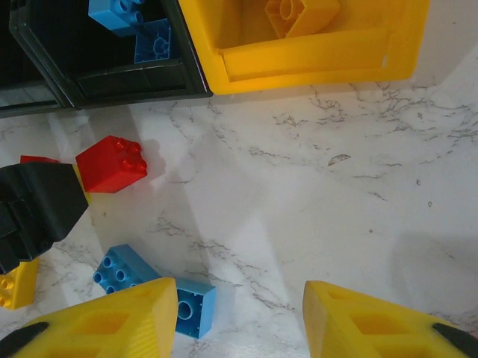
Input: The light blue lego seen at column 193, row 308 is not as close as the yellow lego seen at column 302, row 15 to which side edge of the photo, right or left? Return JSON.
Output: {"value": "right"}
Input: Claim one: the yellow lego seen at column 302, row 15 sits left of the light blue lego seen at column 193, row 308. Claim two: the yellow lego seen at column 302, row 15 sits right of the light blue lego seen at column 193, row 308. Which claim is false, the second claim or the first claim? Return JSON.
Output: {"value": "the first claim"}
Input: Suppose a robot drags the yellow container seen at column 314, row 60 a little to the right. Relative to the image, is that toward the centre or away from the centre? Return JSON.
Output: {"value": "away from the centre"}
